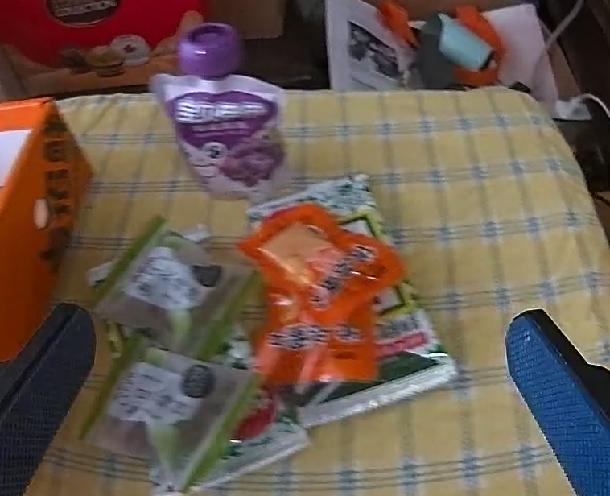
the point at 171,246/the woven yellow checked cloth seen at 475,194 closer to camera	The point at 171,246
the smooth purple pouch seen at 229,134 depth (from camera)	27.6 cm
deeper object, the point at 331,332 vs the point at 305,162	The point at 305,162
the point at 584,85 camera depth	56.2 cm
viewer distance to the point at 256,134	27.6 cm
